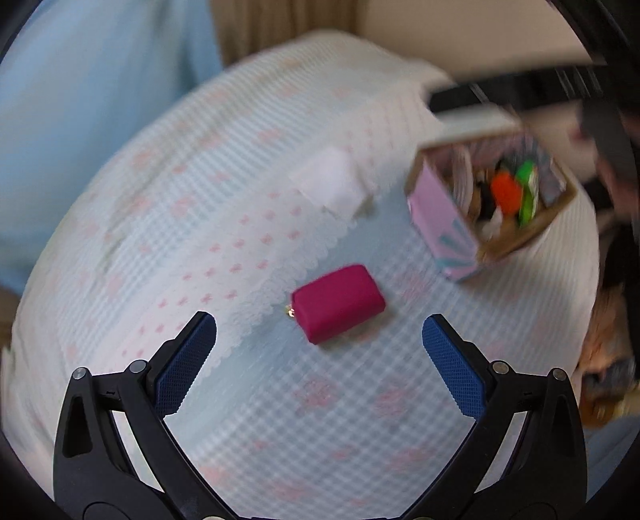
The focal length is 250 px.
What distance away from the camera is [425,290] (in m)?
0.306

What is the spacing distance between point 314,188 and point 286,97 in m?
0.265

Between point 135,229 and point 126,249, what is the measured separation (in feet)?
0.130

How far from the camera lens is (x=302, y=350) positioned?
28.1 centimetres

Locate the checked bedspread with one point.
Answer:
(320, 420)

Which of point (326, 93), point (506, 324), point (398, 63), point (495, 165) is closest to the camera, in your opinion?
point (506, 324)

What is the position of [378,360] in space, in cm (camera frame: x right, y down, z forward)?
(7.1, 13.5, 27.3)

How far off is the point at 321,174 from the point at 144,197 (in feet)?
1.101

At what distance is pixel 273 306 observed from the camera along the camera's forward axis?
30.4 cm

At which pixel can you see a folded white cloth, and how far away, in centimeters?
[332, 186], 37.4 centimeters

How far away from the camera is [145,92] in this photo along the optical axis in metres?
0.453

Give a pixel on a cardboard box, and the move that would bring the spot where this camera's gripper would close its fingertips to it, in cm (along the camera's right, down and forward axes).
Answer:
[451,223], offset (16.1, -6.6, 13.8)

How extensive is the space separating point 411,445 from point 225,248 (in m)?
0.373

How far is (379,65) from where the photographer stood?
0.547 metres

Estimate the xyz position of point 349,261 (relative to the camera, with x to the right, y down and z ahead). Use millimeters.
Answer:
(38, 16, 325)

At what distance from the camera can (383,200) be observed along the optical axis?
36.2cm

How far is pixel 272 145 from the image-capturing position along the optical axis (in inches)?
16.21

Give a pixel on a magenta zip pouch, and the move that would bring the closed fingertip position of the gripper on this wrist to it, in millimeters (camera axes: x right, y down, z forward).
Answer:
(339,302), offset (22, 24, 140)

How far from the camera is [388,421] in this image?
24.0 centimetres

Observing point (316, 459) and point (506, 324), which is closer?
point (316, 459)

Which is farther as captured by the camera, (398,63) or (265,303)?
(398,63)
